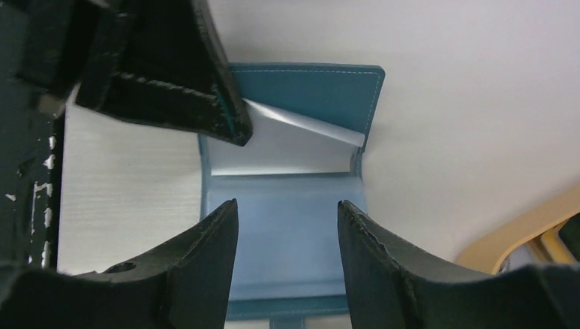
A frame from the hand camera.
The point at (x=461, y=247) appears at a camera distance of 21 centimetres.
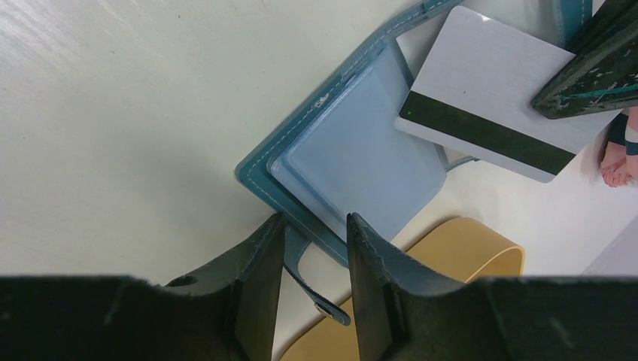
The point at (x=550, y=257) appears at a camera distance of 41 centimetres.
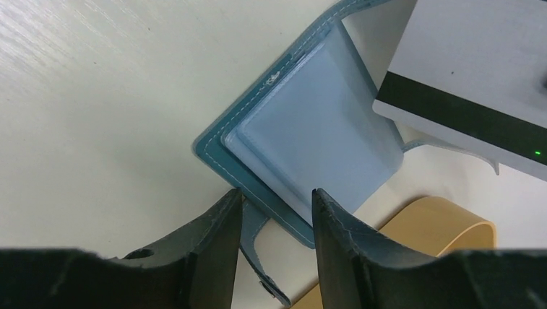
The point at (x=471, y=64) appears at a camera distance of 10 centimetres.
